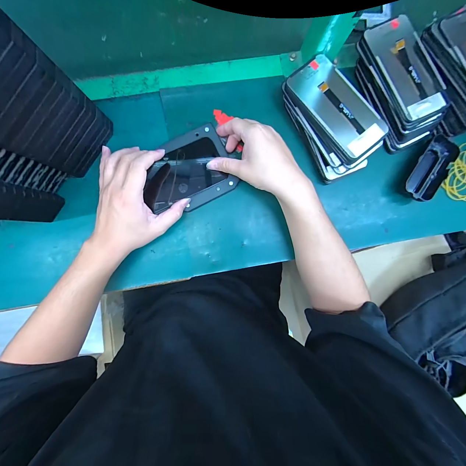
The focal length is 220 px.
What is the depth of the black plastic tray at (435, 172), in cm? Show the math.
Edge pixels: (450, 141), (412, 198)
Physical span ≈ 11.4 cm
Span in the image = √((450 - 412)² + (198 - 141)²) = 69 px
Depth = focal length × physical span / span in the image = 220 × 11.4 / 69 = 36.3 cm
